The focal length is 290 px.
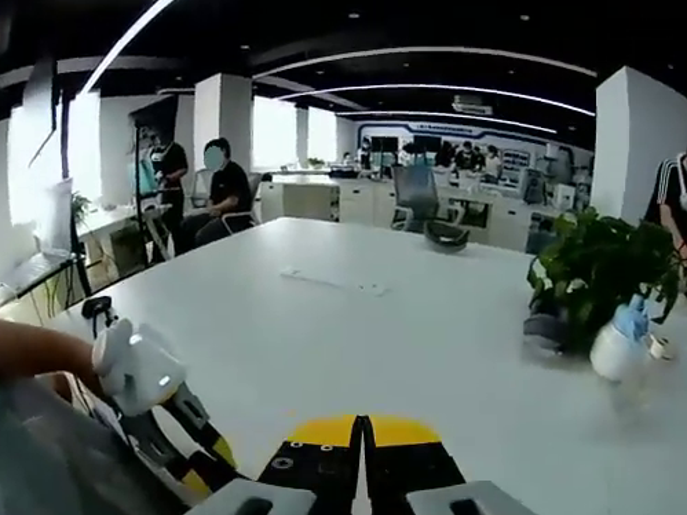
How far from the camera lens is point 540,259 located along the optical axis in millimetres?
568

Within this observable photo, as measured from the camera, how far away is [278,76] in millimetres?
4394

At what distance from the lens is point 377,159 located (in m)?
4.810

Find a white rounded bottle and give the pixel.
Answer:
(617, 349)

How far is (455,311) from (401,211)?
1790 millimetres

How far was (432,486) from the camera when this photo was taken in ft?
0.180

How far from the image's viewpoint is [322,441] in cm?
8.4

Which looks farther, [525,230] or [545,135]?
[545,135]

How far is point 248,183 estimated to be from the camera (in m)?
2.683

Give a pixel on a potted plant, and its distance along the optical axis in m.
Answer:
(599, 276), 0.393 m

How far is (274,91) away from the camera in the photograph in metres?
4.897

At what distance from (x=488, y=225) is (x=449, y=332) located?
232.7 centimetres

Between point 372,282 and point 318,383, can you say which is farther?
point 372,282

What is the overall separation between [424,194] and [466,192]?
0.605 metres

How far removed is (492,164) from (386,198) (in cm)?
293.8

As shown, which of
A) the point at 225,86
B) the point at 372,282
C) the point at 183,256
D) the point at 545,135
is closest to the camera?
the point at 372,282

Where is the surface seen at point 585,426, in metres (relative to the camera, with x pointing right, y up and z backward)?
(0.361, -0.244, -0.262)

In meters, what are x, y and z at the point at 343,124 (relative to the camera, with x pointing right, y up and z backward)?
(-0.033, 2.771, -5.598)

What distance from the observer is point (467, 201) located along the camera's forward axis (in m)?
2.561
